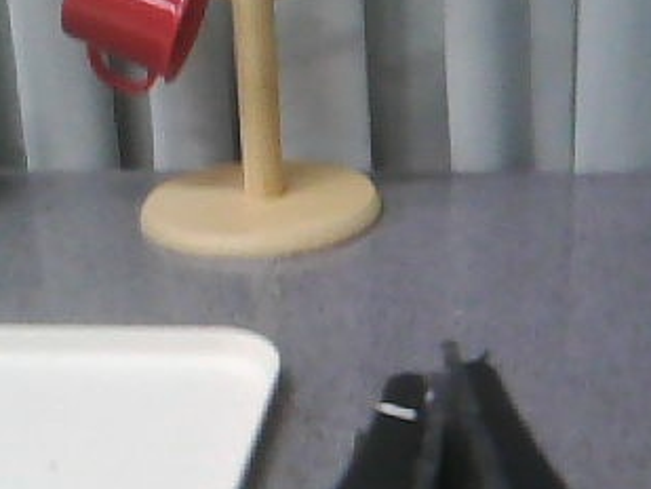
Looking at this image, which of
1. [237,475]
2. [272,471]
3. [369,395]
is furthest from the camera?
[369,395]

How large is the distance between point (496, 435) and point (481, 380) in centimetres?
1.3

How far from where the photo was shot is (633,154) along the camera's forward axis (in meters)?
0.714

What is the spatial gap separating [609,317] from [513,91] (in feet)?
0.831

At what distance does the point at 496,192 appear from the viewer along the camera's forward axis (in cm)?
69.6

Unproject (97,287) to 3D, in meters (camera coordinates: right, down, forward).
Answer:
(-0.122, 0.023, 0.580)

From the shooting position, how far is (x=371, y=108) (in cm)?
74.5

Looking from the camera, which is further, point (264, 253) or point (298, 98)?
point (298, 98)

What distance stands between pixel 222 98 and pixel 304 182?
9.6 cm

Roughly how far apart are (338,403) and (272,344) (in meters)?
0.065

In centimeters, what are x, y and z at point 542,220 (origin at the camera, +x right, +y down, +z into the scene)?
(13.7, -1.5, 64.5)

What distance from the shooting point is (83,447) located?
42.9cm

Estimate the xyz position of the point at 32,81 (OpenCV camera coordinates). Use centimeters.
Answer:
(-20.6, -11.7, 75.5)

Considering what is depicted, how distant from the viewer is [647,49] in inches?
26.89

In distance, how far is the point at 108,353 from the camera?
19.39 inches

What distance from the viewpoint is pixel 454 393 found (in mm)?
107

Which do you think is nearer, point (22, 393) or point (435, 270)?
point (22, 393)

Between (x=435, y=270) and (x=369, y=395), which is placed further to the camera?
(x=435, y=270)

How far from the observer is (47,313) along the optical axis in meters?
0.552

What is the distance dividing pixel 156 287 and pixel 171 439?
15.9cm

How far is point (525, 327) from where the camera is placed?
505mm

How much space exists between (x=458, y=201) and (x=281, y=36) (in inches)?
6.61

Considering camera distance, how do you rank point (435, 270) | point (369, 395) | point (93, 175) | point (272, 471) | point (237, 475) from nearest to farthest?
1. point (237, 475)
2. point (272, 471)
3. point (369, 395)
4. point (435, 270)
5. point (93, 175)
